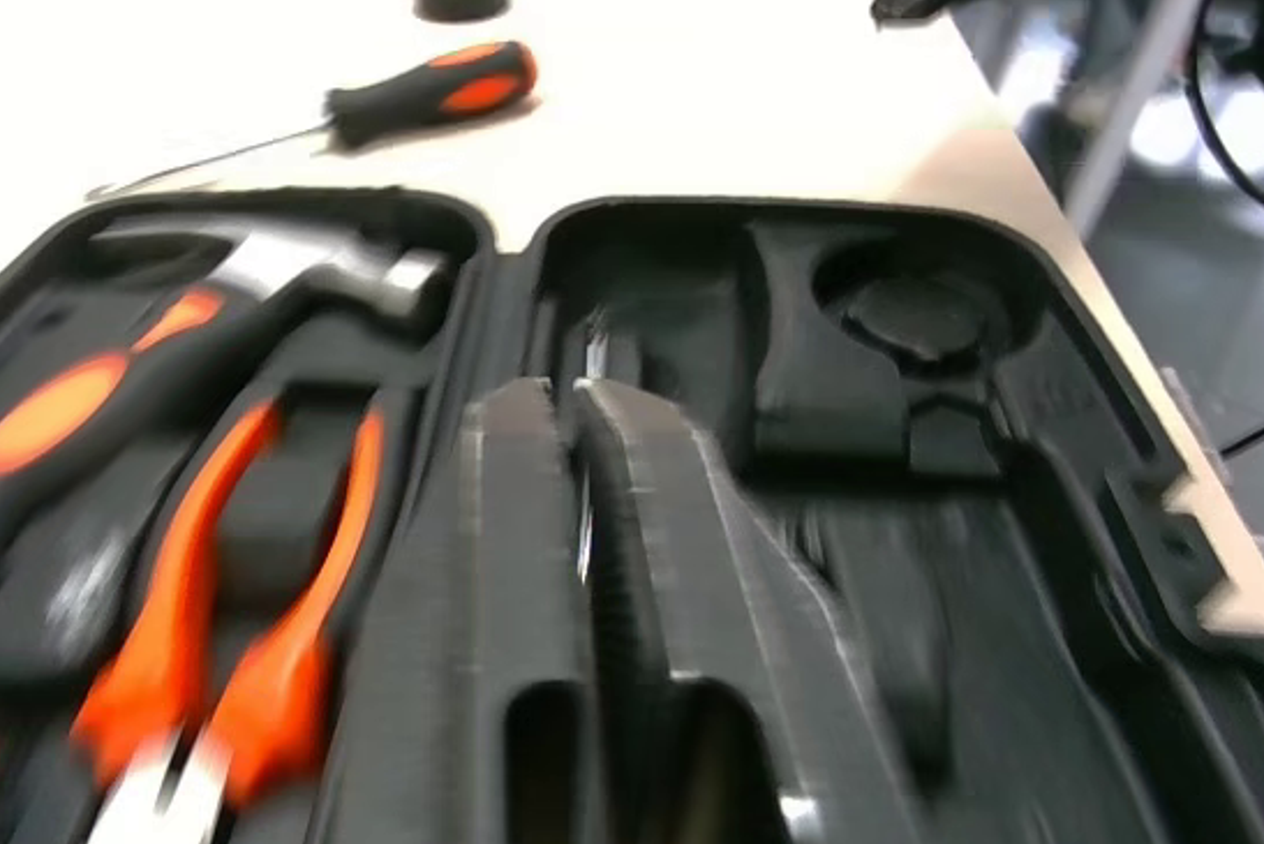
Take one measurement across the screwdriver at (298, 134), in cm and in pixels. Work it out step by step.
Real size ≈ 17.0 cm
Edge pixels: (93, 196), (534, 64)
Apparent size = √((534 − 93)² + (196 − 64)²) = 460 px
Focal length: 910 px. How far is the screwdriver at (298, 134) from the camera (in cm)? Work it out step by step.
Depth = focal length × real size / apparent size = 910 × 17.0 / 460 = 33.6 cm
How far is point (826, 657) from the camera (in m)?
0.060
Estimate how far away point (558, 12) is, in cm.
44.2
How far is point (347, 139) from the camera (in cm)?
33.7
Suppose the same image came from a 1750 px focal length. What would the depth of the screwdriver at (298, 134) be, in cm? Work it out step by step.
Depth = focal length × real size / apparent size = 1750 × 17.0 / 460 = 64.7 cm
